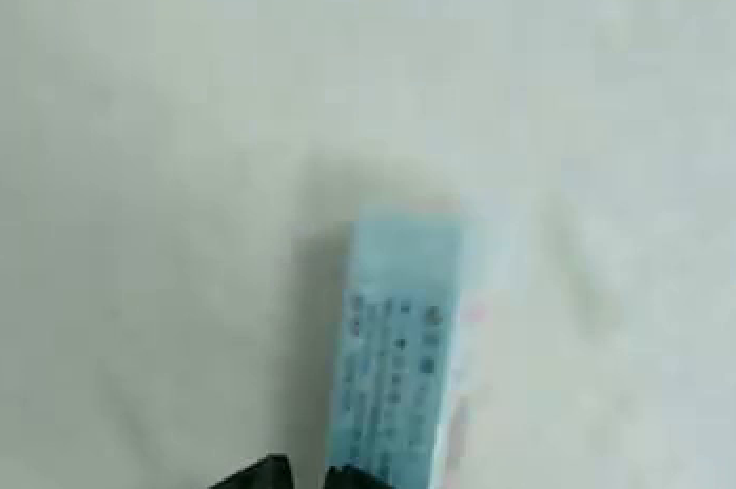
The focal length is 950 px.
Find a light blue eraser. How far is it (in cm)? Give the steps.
Position in the image: (393, 378)
Opposite edges: (337, 349), (450, 362)
Apparent size = √((450 − 337)² + (362 − 349)²) = 114 px
Physical size ≈ 1.6 cm
Depth = focal length × physical size ÷ apparent size = 950 × 1.6 ÷ 114 = 13.3 cm
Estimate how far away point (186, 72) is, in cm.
13.9
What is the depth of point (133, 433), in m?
0.146
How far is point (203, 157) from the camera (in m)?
0.140
